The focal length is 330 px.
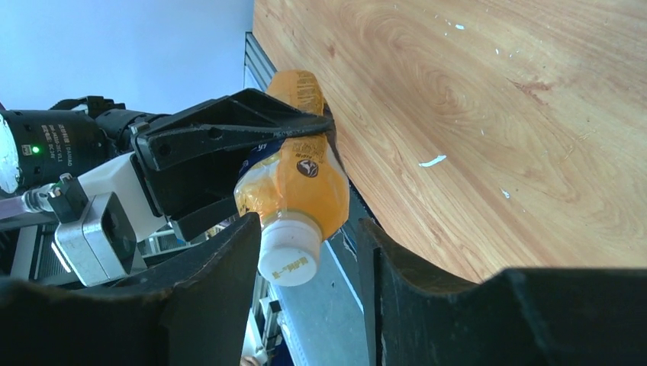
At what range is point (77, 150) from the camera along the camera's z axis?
0.231 meters

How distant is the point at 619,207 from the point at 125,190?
0.927 ft

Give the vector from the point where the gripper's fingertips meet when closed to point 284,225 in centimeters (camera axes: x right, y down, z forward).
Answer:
(-1.1, 0.4, 1.2)

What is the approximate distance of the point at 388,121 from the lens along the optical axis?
329mm

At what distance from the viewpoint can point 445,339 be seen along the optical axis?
0.049 meters

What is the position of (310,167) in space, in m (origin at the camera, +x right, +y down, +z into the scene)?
(-0.005, -0.008, 0.182)

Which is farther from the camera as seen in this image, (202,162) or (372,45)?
(372,45)

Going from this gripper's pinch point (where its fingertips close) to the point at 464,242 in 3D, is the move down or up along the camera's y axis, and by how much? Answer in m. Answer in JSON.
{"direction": "down", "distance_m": 0.032}

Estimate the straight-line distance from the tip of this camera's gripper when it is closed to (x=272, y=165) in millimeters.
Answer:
49

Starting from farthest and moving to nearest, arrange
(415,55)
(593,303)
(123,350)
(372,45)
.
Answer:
(372,45) > (415,55) > (123,350) > (593,303)

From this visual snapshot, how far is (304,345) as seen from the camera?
68.8 cm

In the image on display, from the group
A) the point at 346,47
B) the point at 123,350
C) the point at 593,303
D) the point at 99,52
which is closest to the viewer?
the point at 593,303

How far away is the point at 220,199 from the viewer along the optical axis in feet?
0.778

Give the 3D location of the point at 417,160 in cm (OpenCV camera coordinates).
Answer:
(8.9, -1.9, 30.0)

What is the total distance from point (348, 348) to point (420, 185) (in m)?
0.319

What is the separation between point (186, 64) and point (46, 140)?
0.568 meters

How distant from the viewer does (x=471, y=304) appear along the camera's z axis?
0.040 meters

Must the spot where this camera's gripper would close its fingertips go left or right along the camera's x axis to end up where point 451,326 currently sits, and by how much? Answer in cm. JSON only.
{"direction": "right", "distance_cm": 2.4}

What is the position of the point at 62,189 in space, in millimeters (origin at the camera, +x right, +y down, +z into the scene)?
(-140, 5, 176)

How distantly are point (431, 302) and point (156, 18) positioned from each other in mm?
761

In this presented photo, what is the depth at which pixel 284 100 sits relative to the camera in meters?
0.258

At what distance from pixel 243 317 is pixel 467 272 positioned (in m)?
0.212

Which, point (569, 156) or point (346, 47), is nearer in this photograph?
point (569, 156)

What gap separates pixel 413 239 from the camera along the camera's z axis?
321 millimetres

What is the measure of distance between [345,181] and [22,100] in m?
0.766

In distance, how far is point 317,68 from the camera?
0.451 meters

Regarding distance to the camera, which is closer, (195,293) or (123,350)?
(123,350)
